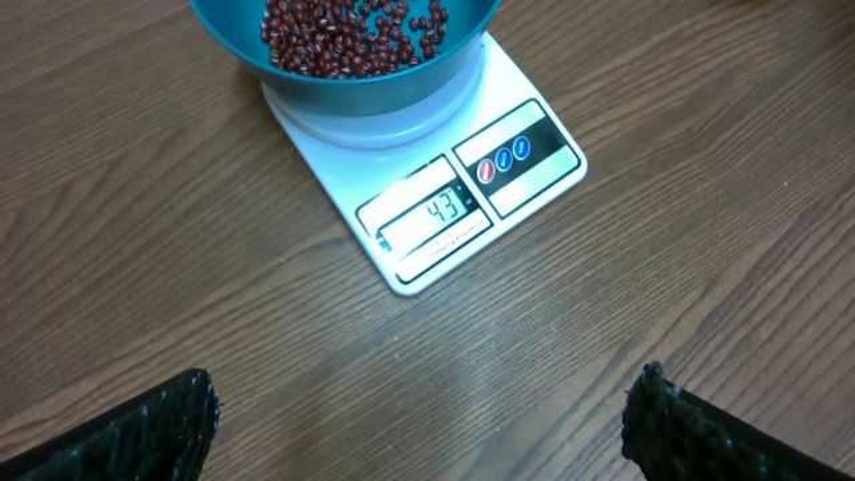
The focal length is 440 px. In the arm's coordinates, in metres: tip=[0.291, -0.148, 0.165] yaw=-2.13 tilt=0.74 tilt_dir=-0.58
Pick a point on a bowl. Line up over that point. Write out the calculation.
Bowl: at (350, 91)
Going straight down, the gripper lands at: (421, 377)
Error right in the image ≈ -0.035 m
Error up in the image ≈ 0.129 m
Image right, in the arm's axes = (cos(yaw), sin(yaw)) = (cos(-2.13), sin(-2.13)) = (-0.531, -0.848)
Image up, in the arm's axes = (-sin(yaw), cos(yaw)) = (0.848, -0.531)
Move = error right × image right + error up × image up = -0.035 × (-0.531, -0.848) + 0.129 × (0.848, -0.531) = (0.128, -0.039) m
New position = tip + move = (0.291, -0.148) + (0.128, -0.039) = (0.419, -0.187) m
Length of the move = √(0.128² + (-0.039)²) = 0.134 m
Lined up before moving (within 0.02 m)? 0.134 ≥ 0.02, so no
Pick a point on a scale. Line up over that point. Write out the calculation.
Scale: at (466, 201)
Going straight down, the gripper lands at: (421, 377)
Error right in the image ≈ 0.026 m
Error up in the image ≈ 0.105 m
Image right, in the arm's axes = (cos(yaw), sin(yaw)) = (cos(-2.13), sin(-2.13)) = (-0.531, -0.848)
Image up, in the arm's axes = (-sin(yaw), cos(yaw)) = (0.848, -0.531)
Move = error right × image right + error up × image up = 0.026 × (-0.531, -0.848) + 0.105 × (0.848, -0.531) = (0.075, -0.078) m
New position = tip + move = (0.291, -0.148) + (0.075, -0.078) = (0.366, -0.226) m
Length of the move = √(0.075² + (-0.078)²) = 0.108 m
Lined up before moving (within 0.02 m)? 0.108 ≥ 0.02, so no
